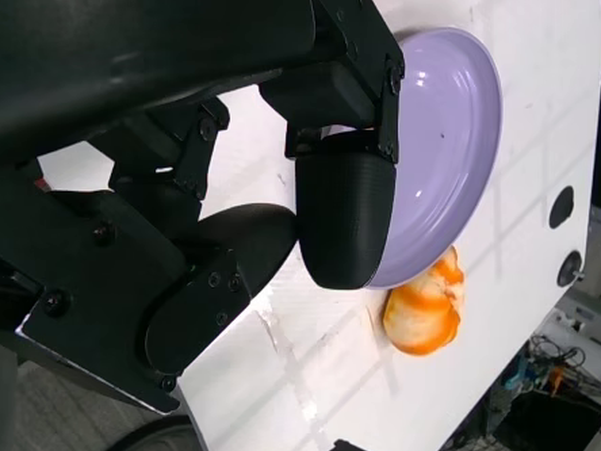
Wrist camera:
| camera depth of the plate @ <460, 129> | 42.9 cm |
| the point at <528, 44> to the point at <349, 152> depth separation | 33.4 cm |
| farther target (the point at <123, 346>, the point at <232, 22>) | the point at <123, 346> |
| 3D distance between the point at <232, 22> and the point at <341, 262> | 7.5 cm |
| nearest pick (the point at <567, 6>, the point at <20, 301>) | the point at <20, 301> |
